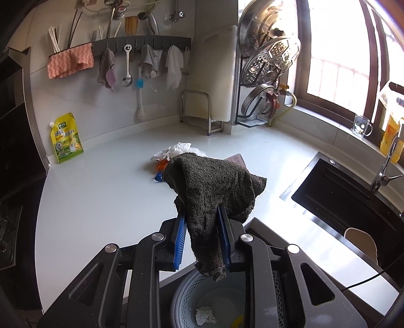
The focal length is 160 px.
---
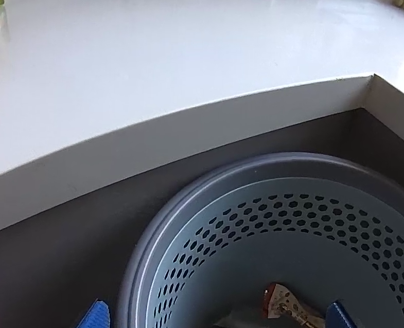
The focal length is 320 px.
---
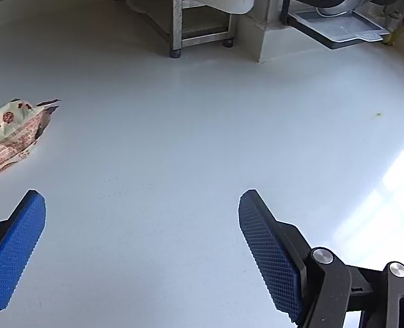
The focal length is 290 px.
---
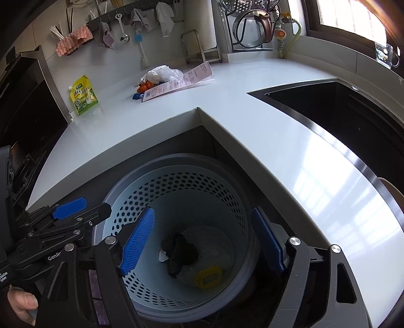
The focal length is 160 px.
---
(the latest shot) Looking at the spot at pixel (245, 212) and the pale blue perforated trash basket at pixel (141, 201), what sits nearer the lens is the spot at pixel (245, 212).
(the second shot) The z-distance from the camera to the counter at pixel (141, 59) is 9 inches.
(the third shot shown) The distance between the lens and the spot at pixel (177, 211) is 7 inches.
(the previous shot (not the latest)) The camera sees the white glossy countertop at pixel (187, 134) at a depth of 9 inches.
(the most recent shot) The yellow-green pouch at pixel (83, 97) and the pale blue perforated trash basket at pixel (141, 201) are 26 inches apart.
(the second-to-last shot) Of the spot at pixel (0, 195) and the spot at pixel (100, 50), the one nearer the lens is the spot at pixel (0, 195).
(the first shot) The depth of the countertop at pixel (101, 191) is 13 inches.
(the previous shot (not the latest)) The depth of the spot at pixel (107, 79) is 10 inches.
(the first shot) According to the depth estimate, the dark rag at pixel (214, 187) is 4 inches from the camera.
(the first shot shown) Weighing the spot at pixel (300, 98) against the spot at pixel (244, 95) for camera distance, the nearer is the spot at pixel (244, 95).
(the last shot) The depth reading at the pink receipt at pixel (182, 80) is 13 inches.
